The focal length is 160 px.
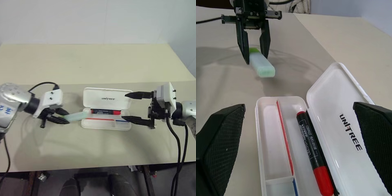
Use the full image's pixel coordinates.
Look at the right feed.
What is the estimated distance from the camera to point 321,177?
0.630 feet

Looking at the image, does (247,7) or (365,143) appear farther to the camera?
(247,7)

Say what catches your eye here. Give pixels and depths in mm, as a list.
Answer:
- red marker [312, 153]: 212 mm

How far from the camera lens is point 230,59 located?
1.198ft

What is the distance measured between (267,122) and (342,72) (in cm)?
13.8

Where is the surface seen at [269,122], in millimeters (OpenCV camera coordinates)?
(-40, 39, 259)

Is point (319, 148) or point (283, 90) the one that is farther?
point (283, 90)

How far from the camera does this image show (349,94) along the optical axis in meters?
0.217

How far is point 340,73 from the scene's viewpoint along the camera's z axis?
0.240 metres

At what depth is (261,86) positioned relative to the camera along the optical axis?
0.320m

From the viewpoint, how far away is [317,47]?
478 millimetres

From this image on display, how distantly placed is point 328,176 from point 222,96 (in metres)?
0.215

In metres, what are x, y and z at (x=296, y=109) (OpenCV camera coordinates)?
(0.004, 0.020, 0.283)

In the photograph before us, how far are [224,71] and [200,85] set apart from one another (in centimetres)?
5.8

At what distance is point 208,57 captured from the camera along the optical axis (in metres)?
0.359

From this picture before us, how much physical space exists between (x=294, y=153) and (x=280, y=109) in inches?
2.99

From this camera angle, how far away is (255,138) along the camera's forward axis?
0.238 meters

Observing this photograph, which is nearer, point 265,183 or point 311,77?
point 265,183
